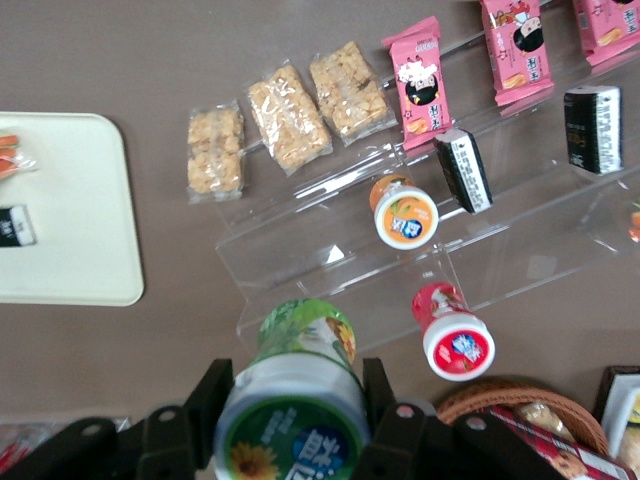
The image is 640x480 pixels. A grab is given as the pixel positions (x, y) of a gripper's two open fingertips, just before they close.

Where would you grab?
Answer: [[435, 179], [484, 159]]

